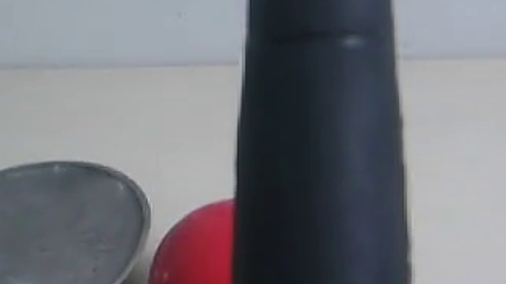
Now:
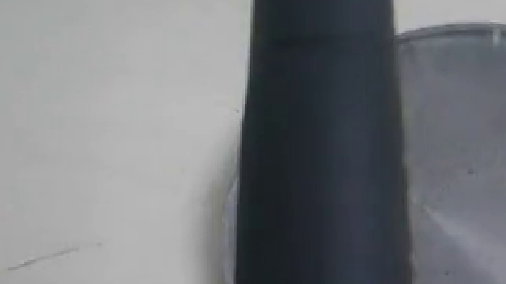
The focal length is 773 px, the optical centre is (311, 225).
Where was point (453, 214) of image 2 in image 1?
[23, 276]
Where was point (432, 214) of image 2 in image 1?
[7, 277]
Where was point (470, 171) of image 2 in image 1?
[41, 250]
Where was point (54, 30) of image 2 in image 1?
out of view
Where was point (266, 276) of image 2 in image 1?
moved
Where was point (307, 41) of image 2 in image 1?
moved
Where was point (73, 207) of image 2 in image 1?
out of view
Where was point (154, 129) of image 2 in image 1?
out of view
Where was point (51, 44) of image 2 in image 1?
out of view
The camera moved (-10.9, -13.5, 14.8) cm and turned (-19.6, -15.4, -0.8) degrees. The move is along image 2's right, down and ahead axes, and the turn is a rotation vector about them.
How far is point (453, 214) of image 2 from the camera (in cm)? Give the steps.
Same point in image 1: (23, 276)
Lens distortion: small
Without the rotation = (23, 276) rotated by (19.6, 15.4, 0.8) degrees = (240, 7)
Shift in x = 240 − 453 = -213 px
Pixels from centre = 240 − 311 = -71 px
Depth = (focal length × move right − pixels from centre × move ahead) / shift = (773 × (-10.9) − (-71) × 14.8) / (-213) = (-8425.7 − (-1050.8)) / (-213) = -7374.9 / (-213) = 34.6 cm
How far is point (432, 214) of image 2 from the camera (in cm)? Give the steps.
Same point in image 1: (7, 277)
Lens distortion: small
Without the rotation = (7, 277) rotated by (19.6, 15.4, 0.8) degrees = (225, 8)
Shift in x = 225 − 432 = -207 px
Pixels from centre = 225 − 311 = -86 px
Depth = (focal length × move right − pixels from centre × move ahead) / shift = (773 × (-10.9) − (-86) × 14.8) / (-207) = (-8425.7 − (-1272.8)) / (-207) = -7152.9 / (-207) = 34.6 cm
